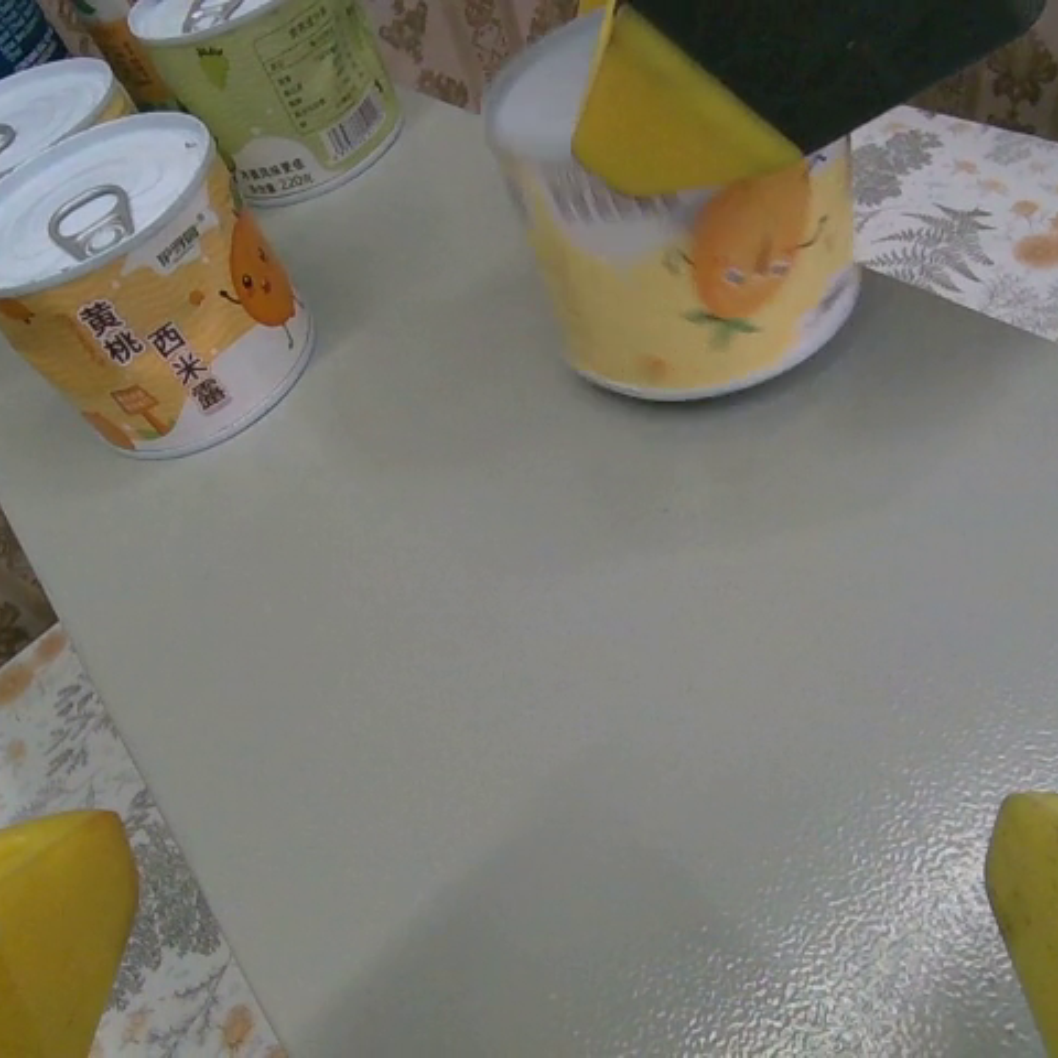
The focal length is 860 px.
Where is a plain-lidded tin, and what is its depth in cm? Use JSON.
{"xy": [111, 254], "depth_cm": 19.8}
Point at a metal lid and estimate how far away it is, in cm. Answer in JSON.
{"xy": [34, 109], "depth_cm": 26.7}
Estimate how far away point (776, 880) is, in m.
0.139
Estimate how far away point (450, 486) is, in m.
0.210
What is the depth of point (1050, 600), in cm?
15.5
